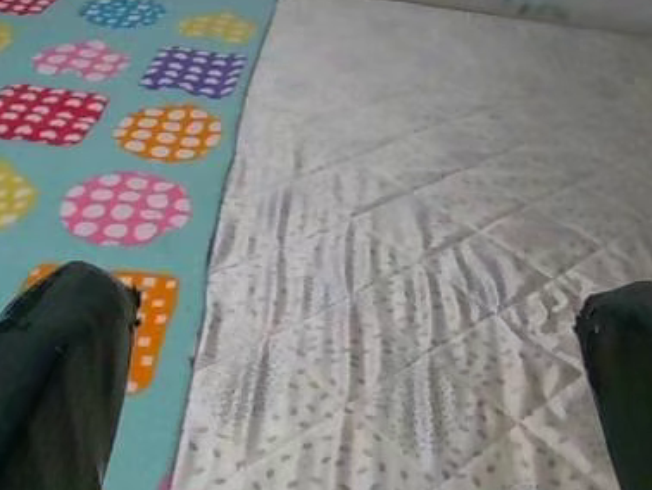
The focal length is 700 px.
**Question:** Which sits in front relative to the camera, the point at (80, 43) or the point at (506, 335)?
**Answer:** the point at (506, 335)

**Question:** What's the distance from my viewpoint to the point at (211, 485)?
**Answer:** ~479 millimeters

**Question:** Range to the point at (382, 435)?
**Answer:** ~532 millimeters

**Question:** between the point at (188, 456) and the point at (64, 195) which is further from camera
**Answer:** the point at (64, 195)

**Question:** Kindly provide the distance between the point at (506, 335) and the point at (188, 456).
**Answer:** ~305 millimeters

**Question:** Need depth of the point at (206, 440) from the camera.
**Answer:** ~507 millimeters

